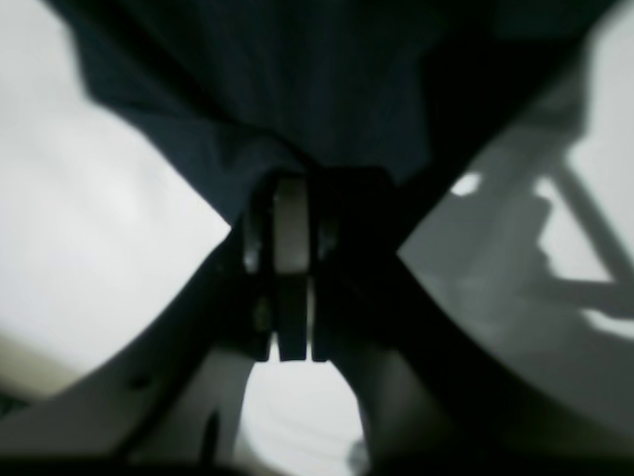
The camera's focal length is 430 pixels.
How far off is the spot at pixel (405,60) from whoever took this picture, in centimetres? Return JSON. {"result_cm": 13.1}
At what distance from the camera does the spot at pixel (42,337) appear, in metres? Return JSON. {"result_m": 0.238}
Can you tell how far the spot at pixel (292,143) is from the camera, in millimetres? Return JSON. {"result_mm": 146}
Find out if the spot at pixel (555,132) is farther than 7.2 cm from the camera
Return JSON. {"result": true}
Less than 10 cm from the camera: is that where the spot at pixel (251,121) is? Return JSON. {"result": false}
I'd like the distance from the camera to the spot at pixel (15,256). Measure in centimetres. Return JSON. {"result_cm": 20.9}
